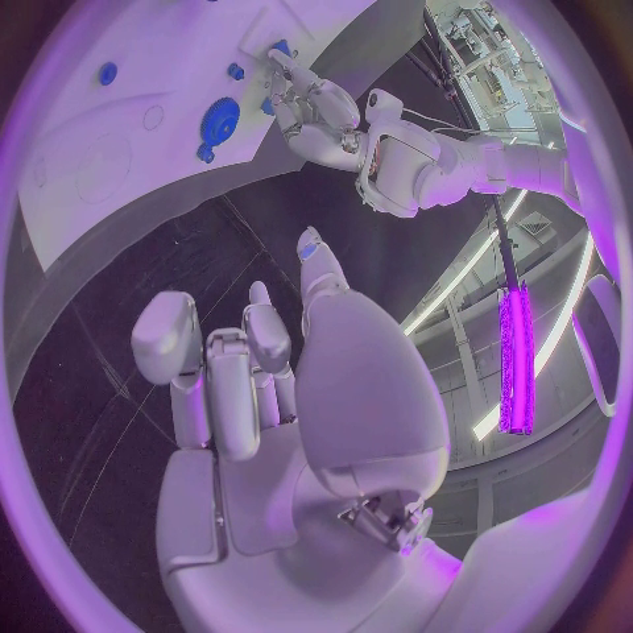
> Does the spot at <165, 182> lie farther from the camera than the spot at <443, 358>?
1: No
2: Yes
1: No
> Does the spot at <437, 313> lie farther from the camera than the spot at <456, 355>?
1: Yes
2: No
1: Yes
> Does the spot at <438, 339> lie farther from the camera than the spot at <199, 141>?
1: No
2: Yes
2: Yes
> Could you work out the distance between the spot at <165, 182> and the spot at <443, 358>?
1: 5.1 m
2: 2.0 m
3: 3.2 m
4: 8.1 m
3: 3.2 m
> What is the depth value of the spot at <441, 321>?
1: 3.7 m
2: 2.5 m
3: 1.7 m
2: 2.5 m
